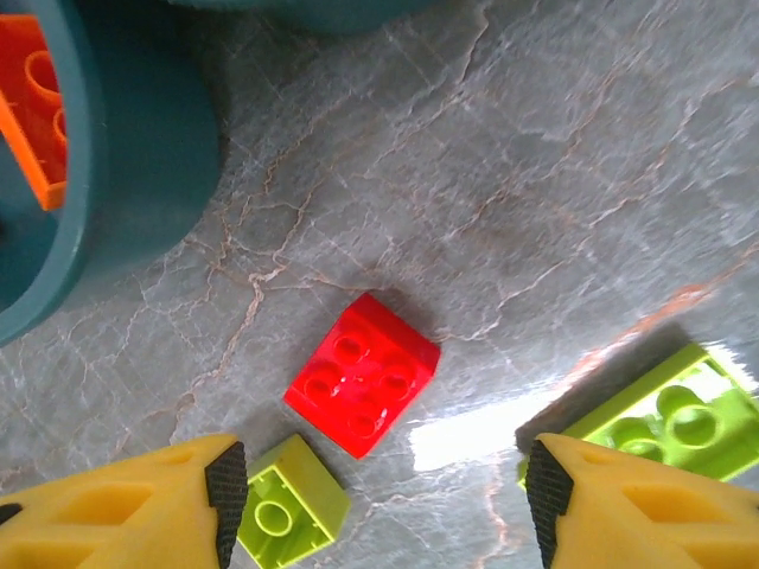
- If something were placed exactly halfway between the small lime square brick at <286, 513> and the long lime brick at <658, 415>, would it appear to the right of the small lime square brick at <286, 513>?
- yes
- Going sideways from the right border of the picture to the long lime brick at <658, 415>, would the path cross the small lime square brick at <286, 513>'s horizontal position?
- no
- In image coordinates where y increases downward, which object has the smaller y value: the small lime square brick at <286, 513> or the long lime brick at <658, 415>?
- the long lime brick
